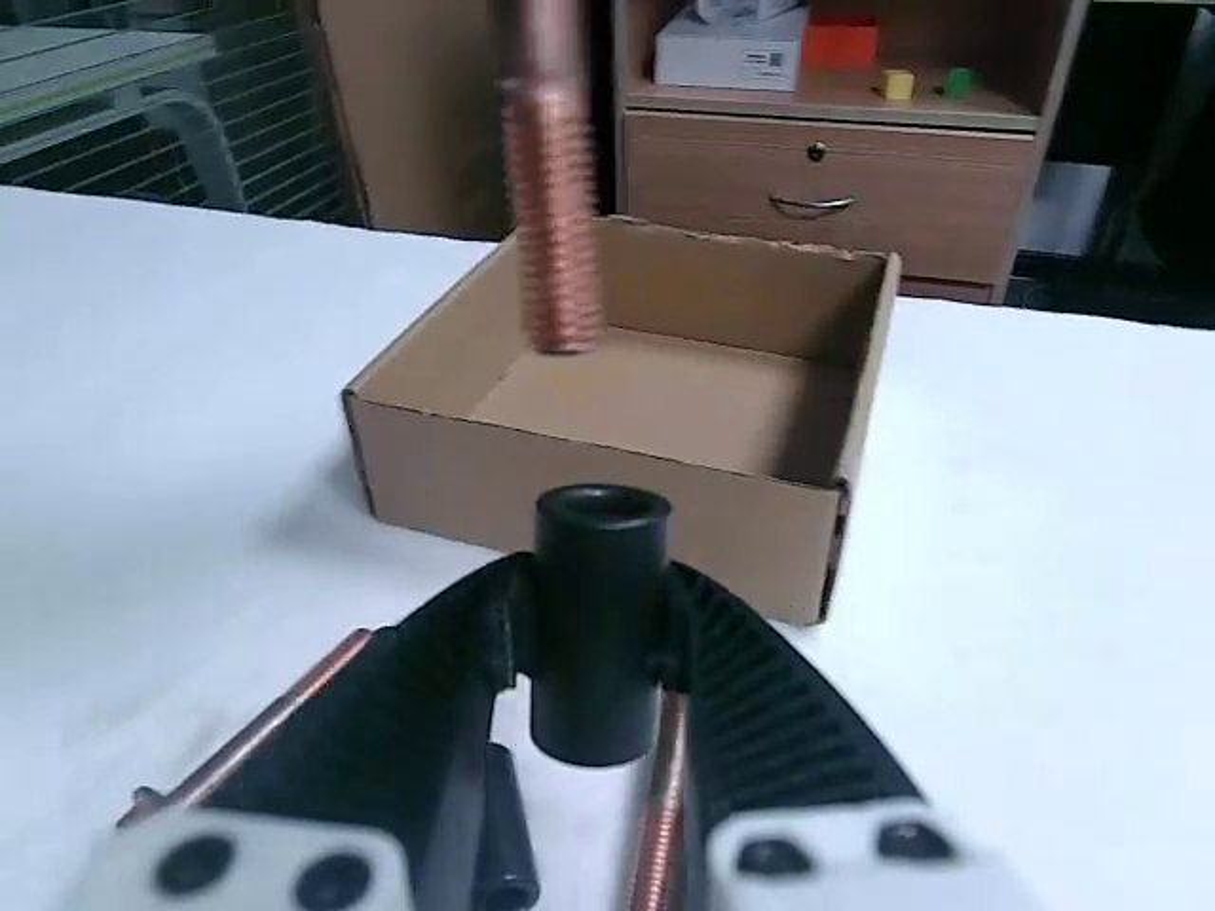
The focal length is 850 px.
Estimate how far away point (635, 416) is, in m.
0.338
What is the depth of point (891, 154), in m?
1.065
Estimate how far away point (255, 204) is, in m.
1.112
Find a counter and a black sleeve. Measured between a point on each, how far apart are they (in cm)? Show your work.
Counter: at (171, 378), depth ~ 36.7 cm
Black sleeve: at (600, 638), depth ~ 12.5 cm
Offset in the image plane ~ 19.9 cm
Depth offset = 36.7 - 12.5 = 24.2 cm
Distance = sqrt(offset in the image plane**2 + depth offset**2) = sqrt(19.9**2 + 24.2**2) = 31.3 cm
